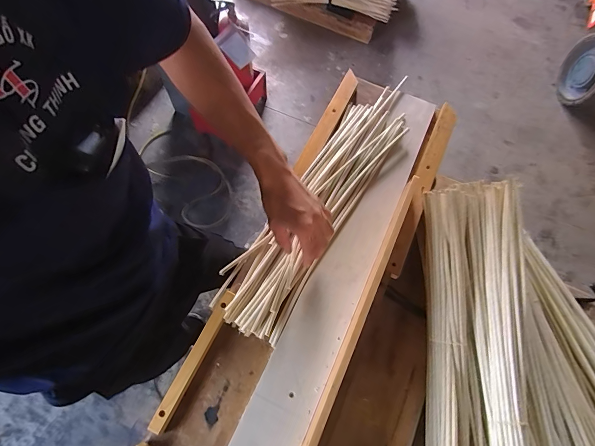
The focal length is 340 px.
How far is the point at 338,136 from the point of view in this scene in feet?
2.280

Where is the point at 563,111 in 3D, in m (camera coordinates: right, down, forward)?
(1.527, -0.638, 1.908)

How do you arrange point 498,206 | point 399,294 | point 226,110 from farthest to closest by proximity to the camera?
1. point 399,294
2. point 498,206
3. point 226,110

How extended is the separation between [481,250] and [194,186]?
1.372 meters

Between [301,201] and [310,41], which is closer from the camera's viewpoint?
[301,201]

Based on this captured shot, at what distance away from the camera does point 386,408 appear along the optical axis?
24.47 inches

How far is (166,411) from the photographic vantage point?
0.502m

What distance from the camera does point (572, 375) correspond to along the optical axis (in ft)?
2.024

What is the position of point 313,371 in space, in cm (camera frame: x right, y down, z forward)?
(2.5, 23.5, 53.4)

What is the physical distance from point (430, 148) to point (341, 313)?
0.399 metres

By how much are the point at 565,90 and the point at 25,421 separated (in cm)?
301.0

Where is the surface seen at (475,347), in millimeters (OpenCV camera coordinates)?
(306, 213, 573)

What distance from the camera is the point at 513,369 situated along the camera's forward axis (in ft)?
1.786

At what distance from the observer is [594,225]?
1629mm

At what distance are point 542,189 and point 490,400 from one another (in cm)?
158.4

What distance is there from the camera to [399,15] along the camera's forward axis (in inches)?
78.80

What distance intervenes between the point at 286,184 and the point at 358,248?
205 millimetres

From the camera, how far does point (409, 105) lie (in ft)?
2.446

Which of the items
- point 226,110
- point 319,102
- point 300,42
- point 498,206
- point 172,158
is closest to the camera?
point 226,110

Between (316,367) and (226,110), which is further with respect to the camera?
(316,367)

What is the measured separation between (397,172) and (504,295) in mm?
294

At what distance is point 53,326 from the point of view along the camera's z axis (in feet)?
1.067
